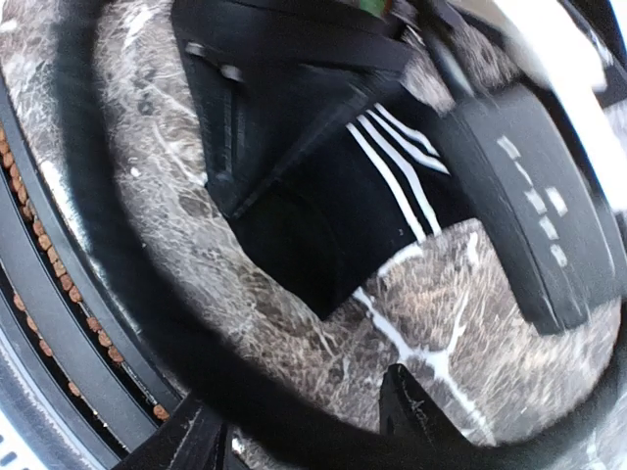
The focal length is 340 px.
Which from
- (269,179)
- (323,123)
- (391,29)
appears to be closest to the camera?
(391,29)

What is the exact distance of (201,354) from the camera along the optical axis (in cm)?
13.8

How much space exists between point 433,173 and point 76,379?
0.700ft

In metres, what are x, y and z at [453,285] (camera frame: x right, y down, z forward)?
(0.084, 0.029, 0.175)

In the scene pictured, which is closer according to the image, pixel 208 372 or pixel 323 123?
pixel 323 123

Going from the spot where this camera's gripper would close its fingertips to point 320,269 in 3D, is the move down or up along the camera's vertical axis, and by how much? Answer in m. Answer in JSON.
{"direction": "up", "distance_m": 0.035}

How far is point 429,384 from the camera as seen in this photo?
0.542 feet

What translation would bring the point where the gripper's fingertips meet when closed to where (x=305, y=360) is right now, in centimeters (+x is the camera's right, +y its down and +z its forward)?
(0.0, 0.7, 5.6)

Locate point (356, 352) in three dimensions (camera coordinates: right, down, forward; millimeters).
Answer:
(25, 58, 156)

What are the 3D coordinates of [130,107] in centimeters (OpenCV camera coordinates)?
(-8.5, -6.2, 14.1)

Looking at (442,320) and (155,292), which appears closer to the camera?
(155,292)

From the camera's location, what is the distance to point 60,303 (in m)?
0.123

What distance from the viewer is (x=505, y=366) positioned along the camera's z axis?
0.181 meters

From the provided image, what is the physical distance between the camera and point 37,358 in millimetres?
115

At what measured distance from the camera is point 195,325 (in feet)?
0.455

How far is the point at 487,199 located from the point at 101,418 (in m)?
0.171

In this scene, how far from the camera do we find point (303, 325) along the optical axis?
151 millimetres

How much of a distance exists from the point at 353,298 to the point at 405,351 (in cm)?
4.2

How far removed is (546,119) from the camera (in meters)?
0.039

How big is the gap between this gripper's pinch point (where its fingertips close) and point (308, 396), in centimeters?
6.0

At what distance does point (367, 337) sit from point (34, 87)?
22.0 centimetres

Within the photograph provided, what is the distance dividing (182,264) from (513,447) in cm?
25.7

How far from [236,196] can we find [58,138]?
10.3 cm

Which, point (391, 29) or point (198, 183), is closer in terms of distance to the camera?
point (391, 29)

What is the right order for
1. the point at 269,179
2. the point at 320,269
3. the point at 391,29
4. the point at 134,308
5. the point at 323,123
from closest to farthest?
1. the point at 391,29
2. the point at 323,123
3. the point at 269,179
4. the point at 134,308
5. the point at 320,269

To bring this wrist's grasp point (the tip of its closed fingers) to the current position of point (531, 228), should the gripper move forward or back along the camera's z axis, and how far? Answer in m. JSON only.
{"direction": "back", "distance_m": 0.047}

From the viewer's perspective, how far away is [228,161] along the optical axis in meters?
0.120
